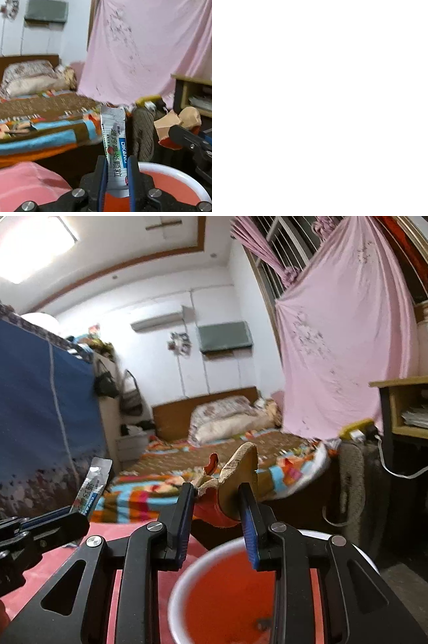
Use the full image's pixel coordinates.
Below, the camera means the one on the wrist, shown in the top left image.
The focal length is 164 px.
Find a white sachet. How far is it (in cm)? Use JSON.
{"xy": [115, 154], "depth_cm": 12.3}
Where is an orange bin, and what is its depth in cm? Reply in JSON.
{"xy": [175, 178], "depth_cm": 39.2}
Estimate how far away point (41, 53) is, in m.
2.290
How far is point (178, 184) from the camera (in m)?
0.379
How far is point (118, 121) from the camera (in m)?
0.139
